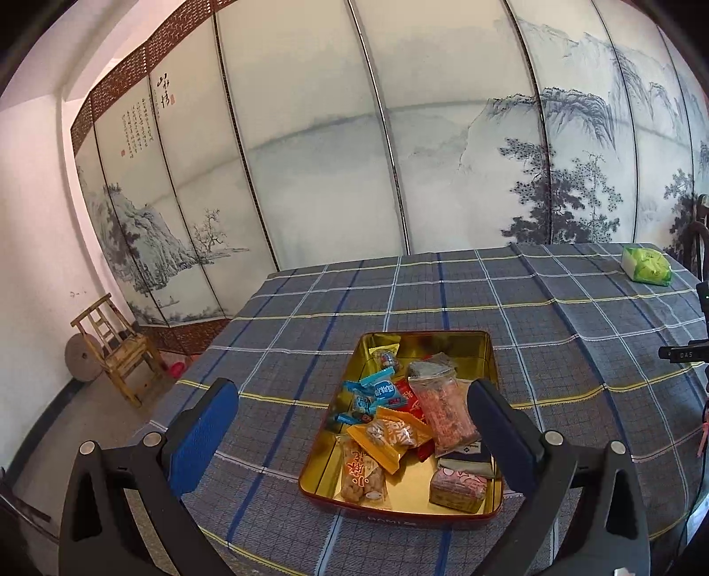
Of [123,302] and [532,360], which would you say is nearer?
[532,360]

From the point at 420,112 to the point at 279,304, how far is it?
0.666 metres

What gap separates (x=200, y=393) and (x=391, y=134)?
0.808 meters

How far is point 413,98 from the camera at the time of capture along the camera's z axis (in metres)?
0.616

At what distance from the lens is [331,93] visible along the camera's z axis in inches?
25.75

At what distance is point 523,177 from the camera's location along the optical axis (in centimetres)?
64.5

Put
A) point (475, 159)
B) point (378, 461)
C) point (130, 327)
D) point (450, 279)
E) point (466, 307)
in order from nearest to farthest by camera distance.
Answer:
point (378, 461) → point (466, 307) → point (450, 279) → point (475, 159) → point (130, 327)

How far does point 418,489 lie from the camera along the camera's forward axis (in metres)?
0.215

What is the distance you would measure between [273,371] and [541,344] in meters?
0.420

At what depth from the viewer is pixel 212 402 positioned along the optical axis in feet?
0.270

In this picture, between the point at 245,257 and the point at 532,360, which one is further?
the point at 245,257

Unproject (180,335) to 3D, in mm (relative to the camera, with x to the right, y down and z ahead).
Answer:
(-1095, 217, 1480)

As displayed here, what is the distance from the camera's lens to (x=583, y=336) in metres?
0.309

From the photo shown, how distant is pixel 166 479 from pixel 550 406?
0.353m

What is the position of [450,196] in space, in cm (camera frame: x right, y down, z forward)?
(29.8, -32.0, 74.9)

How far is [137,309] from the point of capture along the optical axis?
4.825ft

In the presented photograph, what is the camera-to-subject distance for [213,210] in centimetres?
98.8

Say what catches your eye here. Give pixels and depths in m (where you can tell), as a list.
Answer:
- gold-lined tin tray (470, 339): 0.331 m
- peanut packet (361, 476): 0.219 m
- pink clear bag (443, 410)
- orange packet (395, 437): 0.240 m
- bamboo chair (118, 346)
- painted folding screen (310, 133): 0.736 m
